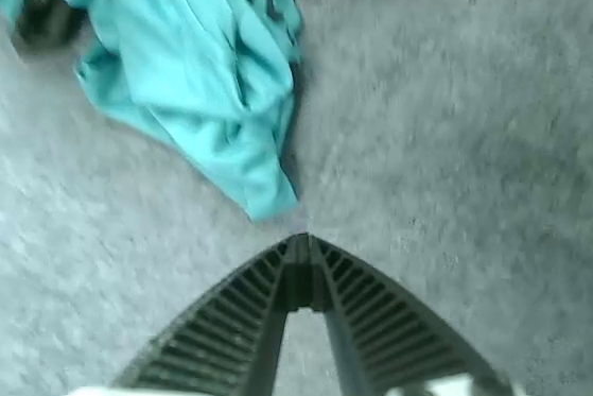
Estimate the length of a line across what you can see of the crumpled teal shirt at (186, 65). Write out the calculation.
Real size: about 11.9 cm
Opposite edges: (79, 65), (290, 65)
Size in pixels = 290 - 79 = 211 px
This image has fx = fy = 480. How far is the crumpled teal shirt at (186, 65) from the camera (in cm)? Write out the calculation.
Depth = focal length * real size / size in pixels = 480 * 11.9 / 211 = 27.1 cm
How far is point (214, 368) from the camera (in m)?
0.083
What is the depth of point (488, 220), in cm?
27.8
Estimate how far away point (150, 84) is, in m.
0.258
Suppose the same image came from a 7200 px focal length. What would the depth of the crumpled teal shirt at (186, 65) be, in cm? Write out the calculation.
Depth = focal length * real size / size in pixels = 7200 * 11.9 / 211 = 406.1 cm
